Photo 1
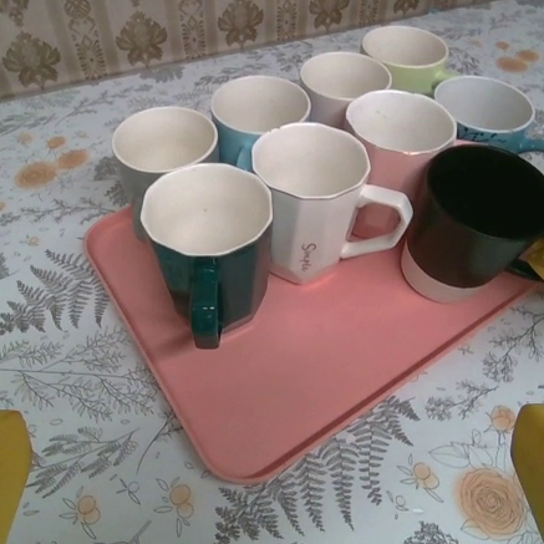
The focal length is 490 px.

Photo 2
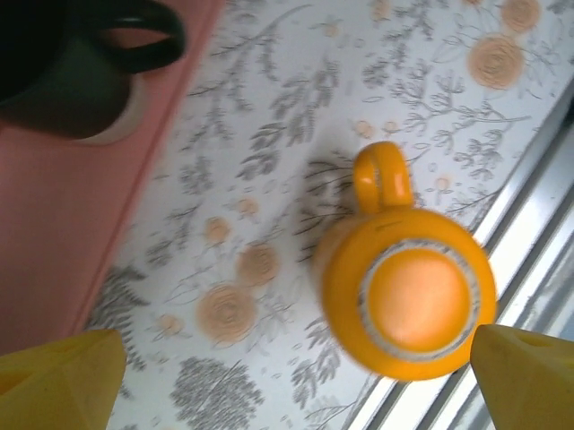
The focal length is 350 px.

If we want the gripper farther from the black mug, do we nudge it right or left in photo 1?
left
